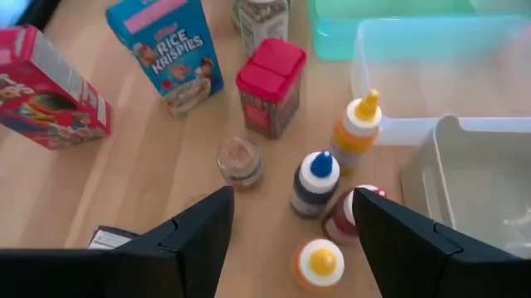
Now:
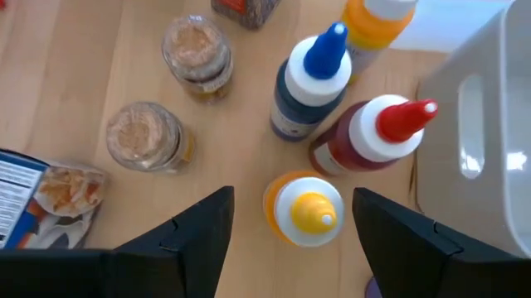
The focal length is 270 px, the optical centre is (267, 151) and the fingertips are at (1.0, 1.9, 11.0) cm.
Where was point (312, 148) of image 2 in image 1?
[323, 222]
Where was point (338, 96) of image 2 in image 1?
[334, 186]
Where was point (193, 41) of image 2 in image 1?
[238, 154]
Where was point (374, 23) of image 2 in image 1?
[353, 138]
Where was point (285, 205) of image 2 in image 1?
[305, 256]
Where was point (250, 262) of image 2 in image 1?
out of view
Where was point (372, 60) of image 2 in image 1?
[358, 158]
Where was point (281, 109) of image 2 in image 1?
[298, 196]
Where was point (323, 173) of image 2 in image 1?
[333, 241]
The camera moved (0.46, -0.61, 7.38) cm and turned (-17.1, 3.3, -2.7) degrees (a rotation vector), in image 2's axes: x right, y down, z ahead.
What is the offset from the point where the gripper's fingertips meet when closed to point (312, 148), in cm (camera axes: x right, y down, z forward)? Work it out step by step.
In image 1: (323, 222)
Lens distortion: small
With the camera's turn undone = (323, 222) rotated by (17.1, -3.3, 2.7) degrees = (304, 142)
Disparity in x = 304 - 312 = -8 px, too small to triangulate
Depth: about 19.2 cm
Right of the camera = (x - centre x) * depth / focal length = (312 - 267) * 19.2 / 270 = 3.2 cm
Down from the camera = (y - centre y) * depth / focal length = (148 - 151) * 19.2 / 270 = -0.2 cm
From the fingertips = (right, down, depth) - fingertips = (3.2, -0.2, 19.2) - (1.0, 1.9, 11.0) = (2.2, -2.1, 8.2) cm
Between the fingers? no
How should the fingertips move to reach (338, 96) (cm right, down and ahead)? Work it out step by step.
In image 1: (334, 186)
Lens distortion: small
With the camera's turn undone = (334, 186) rotated by (17.1, -3.3, 2.7) degrees = (318, 108)
Disparity in x = 318 - 338 = -20 px
Pixels from centre = 318 - 267 = 51 px
Depth = (focal length * move right - pixels from centre * move ahead) / disparity = (270 * 0.46 - 51 * 7.38) / (-20) = (124.2 - 376.38) / (-20) = -252.18 / (-20) = 12.6 cm
Right of the camera = (x - centre x) * depth / focal length = (338 - 267) * 12.6 / 270 = 3.3 cm
Down from the camera = (y - centre y) * depth / focal length = (96 - 151) * 12.6 / 270 = -2.6 cm
From the fingertips = (right, down, depth) - fingertips = (3.3, -2.6, 12.6) - (1.0, 1.9, 11.0) = (2.3, -4.5, 1.6) cm
Between the fingers? no
